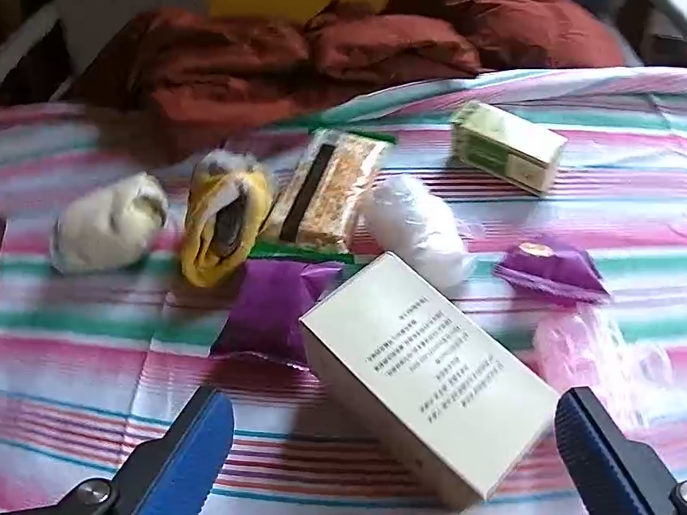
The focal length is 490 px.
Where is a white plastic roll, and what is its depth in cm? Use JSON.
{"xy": [416, 230], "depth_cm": 25.1}
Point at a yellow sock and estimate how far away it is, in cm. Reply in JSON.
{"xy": [225, 218], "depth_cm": 24.9}
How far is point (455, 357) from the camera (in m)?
0.178
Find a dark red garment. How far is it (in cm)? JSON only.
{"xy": [325, 51], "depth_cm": 34.2}
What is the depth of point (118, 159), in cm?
34.9
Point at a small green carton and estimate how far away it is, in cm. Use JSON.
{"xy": [508, 150], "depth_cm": 29.3}
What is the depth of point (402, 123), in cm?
35.1
